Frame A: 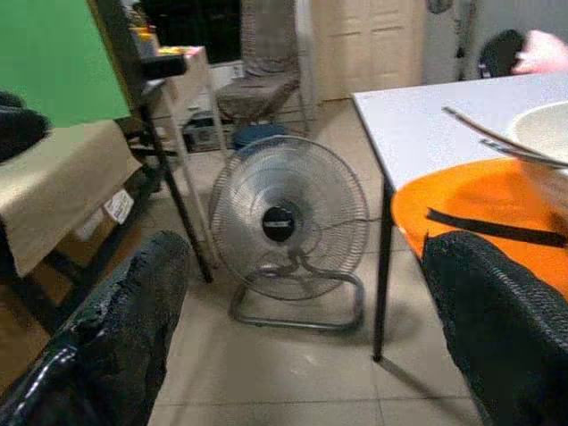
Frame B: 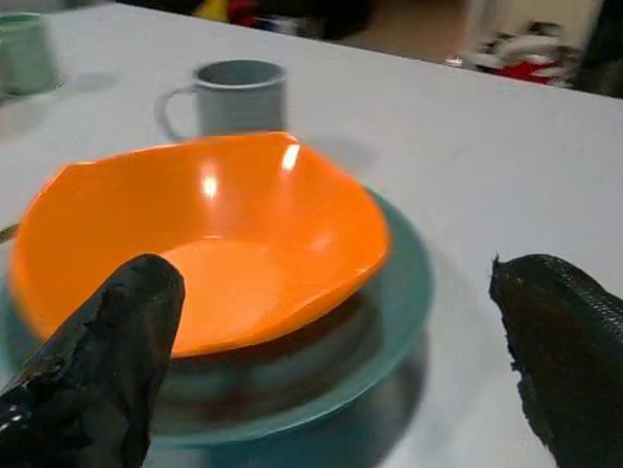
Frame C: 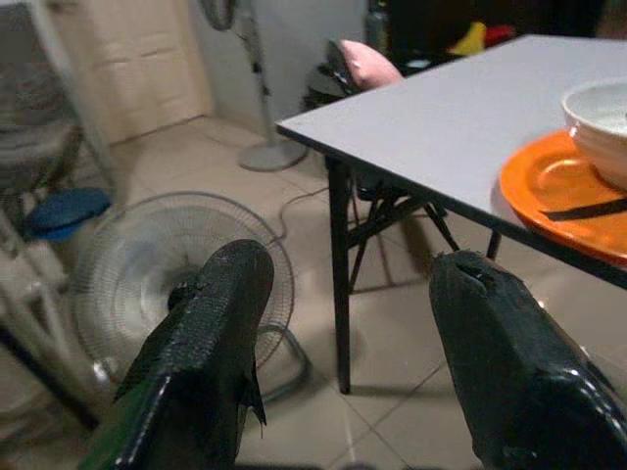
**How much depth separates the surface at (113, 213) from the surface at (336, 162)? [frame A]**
18.5cm

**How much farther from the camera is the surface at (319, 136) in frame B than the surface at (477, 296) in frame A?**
38.3cm

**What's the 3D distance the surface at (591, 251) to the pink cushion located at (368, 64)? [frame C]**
78.7cm

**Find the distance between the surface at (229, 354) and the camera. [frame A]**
96.3cm

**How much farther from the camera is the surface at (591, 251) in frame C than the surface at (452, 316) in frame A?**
19.5cm

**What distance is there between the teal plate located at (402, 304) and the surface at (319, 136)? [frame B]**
25.6cm

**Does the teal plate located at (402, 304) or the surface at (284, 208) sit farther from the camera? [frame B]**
the surface at (284, 208)

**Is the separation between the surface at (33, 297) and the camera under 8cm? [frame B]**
no

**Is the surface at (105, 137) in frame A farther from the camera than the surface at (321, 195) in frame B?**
yes

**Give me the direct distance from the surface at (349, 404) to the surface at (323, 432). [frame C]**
8.3cm

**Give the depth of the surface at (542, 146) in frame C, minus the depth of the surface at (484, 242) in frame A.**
30.9cm

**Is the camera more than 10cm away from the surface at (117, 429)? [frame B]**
no

